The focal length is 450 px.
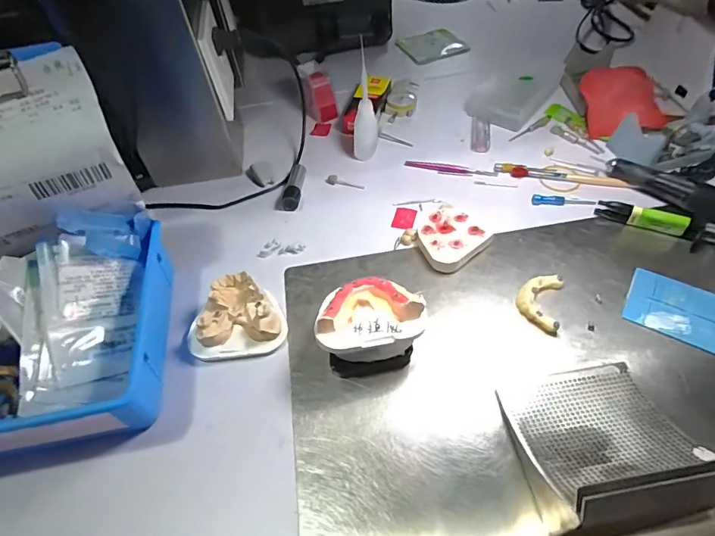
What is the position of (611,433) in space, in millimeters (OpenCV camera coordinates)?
(163, 106, 287)

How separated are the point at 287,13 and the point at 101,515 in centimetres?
59.8

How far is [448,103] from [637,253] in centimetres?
28.5

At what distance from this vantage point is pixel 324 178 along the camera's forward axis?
1.594 ft

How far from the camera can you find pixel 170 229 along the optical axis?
45.0 cm

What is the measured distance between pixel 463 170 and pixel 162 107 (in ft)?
1.074

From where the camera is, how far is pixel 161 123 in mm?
481

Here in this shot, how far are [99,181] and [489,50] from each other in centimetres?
53.7

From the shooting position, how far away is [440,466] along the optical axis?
0.300 metres

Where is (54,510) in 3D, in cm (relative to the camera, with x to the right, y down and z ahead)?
(-20.7, 16.6, 30.6)

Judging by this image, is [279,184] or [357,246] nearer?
[357,246]

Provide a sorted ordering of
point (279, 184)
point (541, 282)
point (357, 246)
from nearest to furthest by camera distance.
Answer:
point (541, 282)
point (357, 246)
point (279, 184)

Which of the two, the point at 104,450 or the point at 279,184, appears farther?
the point at 279,184

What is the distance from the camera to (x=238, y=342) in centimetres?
36.3

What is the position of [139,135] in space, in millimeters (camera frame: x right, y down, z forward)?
(-223, -135, 458)

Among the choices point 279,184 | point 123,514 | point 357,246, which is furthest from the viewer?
point 279,184

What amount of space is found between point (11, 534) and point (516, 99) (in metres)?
0.604

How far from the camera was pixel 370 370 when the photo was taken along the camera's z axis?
343mm

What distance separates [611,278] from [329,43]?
0.485 m

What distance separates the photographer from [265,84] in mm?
610

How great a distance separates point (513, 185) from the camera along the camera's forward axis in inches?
18.21

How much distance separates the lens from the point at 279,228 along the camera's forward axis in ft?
1.477

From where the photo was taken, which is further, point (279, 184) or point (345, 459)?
point (279, 184)
